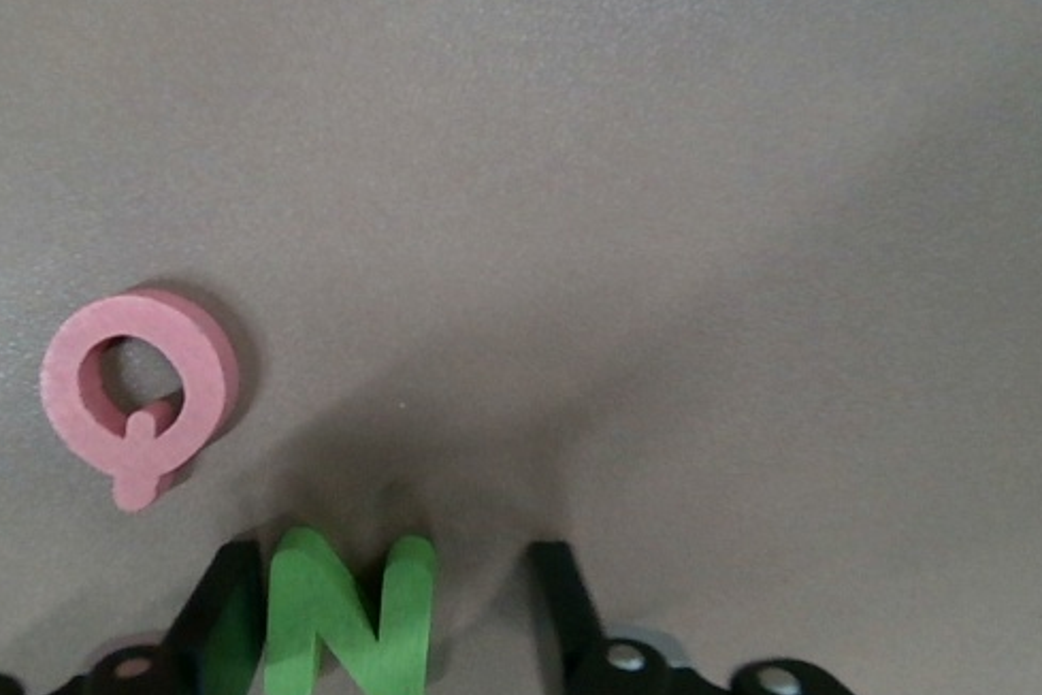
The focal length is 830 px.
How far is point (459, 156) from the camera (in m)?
0.142
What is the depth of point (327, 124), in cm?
14.2
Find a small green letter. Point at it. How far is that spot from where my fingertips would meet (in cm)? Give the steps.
Where the fingertips would meet: at (393, 580), depth ≈ 16.4 cm
Small green letter: at (312, 591), depth ≈ 14.0 cm
Forward = object depth - fingertip depth = 14.0 - 16.4 = -2.4 cm
Right of the fingertips ≈ -1.2 cm
Down from the fingertips ≈ -0.7 cm
Distance = √(forward² + right² + down²) = √((-2.4)² + (-1.2)² + (-0.7)²) = 2.8 cm
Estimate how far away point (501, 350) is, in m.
0.147
